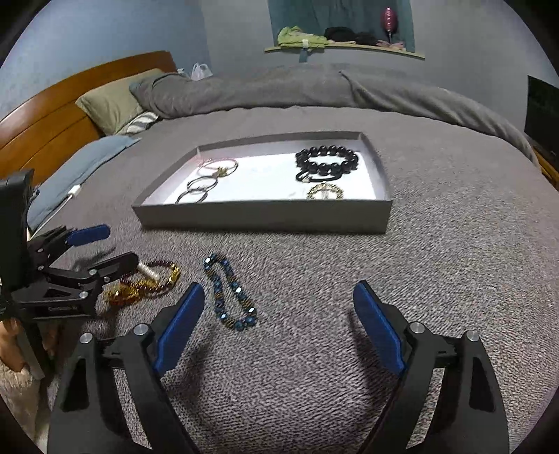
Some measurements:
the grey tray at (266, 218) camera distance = 8 inches.
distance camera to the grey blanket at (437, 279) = 5 inches.
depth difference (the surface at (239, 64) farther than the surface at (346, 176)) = 60 inches.
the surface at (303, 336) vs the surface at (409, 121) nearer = The surface at (303, 336).
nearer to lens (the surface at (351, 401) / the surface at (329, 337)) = The surface at (351, 401).
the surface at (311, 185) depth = 10 inches.
